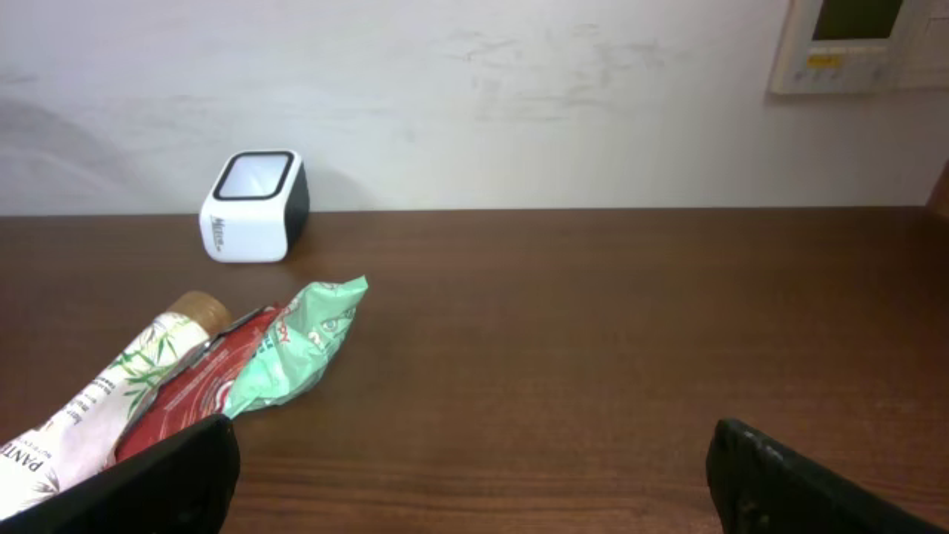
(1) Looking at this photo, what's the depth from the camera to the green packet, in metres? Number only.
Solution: 0.335
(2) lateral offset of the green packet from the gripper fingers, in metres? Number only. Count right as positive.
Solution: -0.117
